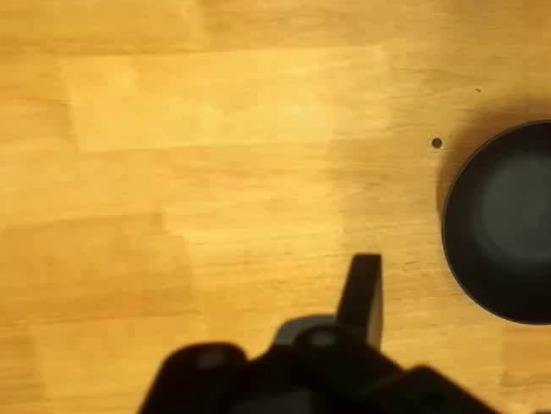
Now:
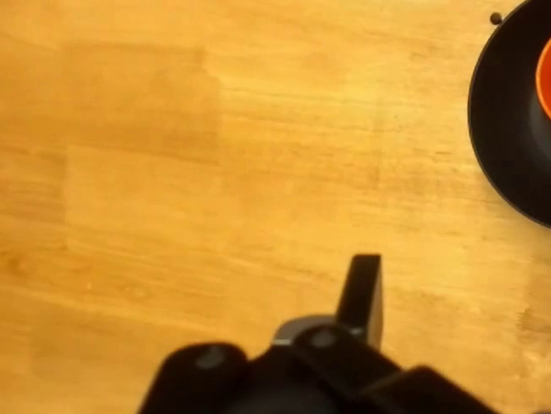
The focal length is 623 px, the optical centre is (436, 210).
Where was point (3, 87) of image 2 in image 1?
out of view
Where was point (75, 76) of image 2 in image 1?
[22, 259]
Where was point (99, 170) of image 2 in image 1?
[72, 342]
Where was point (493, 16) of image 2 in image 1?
[434, 141]
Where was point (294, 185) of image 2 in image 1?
[279, 315]
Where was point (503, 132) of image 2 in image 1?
[466, 244]
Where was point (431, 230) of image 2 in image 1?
[413, 327]
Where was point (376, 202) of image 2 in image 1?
hidden
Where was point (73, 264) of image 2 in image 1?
out of view
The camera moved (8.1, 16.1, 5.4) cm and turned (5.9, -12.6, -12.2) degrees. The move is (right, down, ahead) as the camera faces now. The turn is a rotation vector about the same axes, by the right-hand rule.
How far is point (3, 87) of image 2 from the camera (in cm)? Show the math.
Same point in image 1: out of view, so can't triangulate
Estimated depth: about 58.3 cm
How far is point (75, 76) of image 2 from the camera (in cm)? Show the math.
Same point in image 1: (22, 259)
Lens distortion: small
With the camera's turn undone = (22, 259) rotated by (-5.9, 12.6, 12.2) degrees = (187, 249)
Parallax in y = 249 - 76 = 173 px
Pixels from centre = 249 - 210 = 39 px
Depth = (focal length * move down - pixels from centre * move ahead) / parallax = (623 * 16.1 - 39 * 5.4) / 173 = (10030.3 - 210.6) / 173 = 9819.7 / 173 = 56.8 cm
